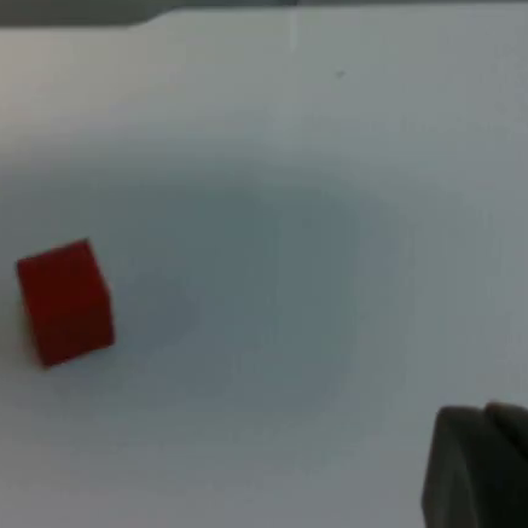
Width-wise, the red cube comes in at 4.9 cm.
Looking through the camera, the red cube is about 45.4 cm away.
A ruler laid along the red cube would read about 7.0 cm.
